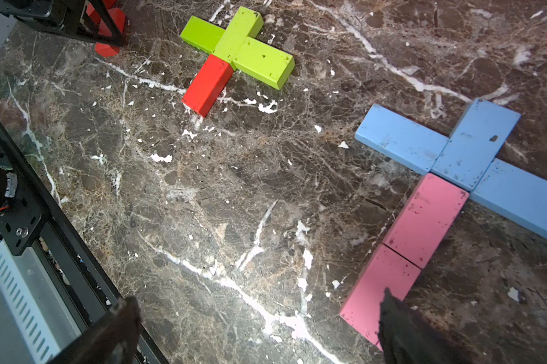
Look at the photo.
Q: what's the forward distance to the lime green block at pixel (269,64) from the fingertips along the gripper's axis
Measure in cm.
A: 19.9cm
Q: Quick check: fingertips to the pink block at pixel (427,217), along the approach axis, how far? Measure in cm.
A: 8.0cm
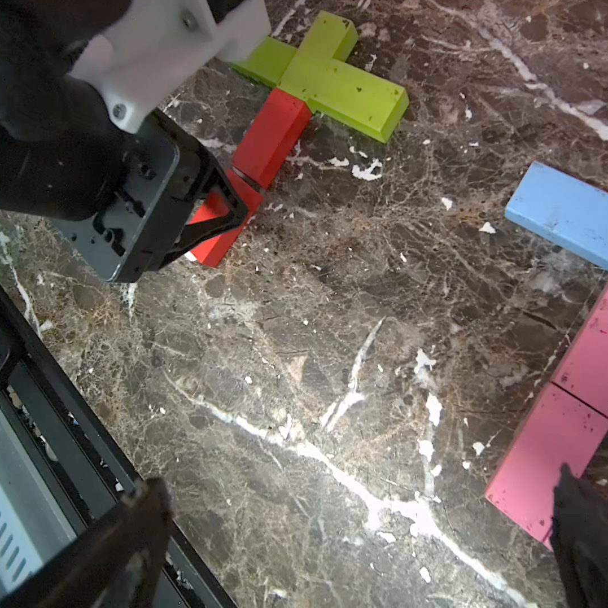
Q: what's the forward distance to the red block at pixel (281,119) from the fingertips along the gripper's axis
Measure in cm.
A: 21.8cm
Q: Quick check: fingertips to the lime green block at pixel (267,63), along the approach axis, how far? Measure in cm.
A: 25.1cm
